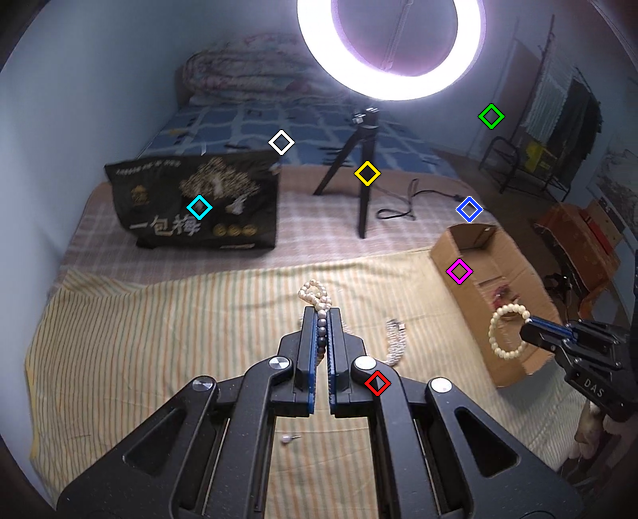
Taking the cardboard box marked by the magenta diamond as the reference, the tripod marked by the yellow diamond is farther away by 0.050 metres.
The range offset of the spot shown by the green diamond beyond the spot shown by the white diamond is 0.913 metres.
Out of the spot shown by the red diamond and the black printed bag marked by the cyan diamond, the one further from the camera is the black printed bag marked by the cyan diamond.
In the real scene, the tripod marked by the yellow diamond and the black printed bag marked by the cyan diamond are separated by 0.244 metres, point to point.
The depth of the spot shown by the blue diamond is 0.526 metres.
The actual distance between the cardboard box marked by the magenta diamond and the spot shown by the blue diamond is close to 0.309 metres.
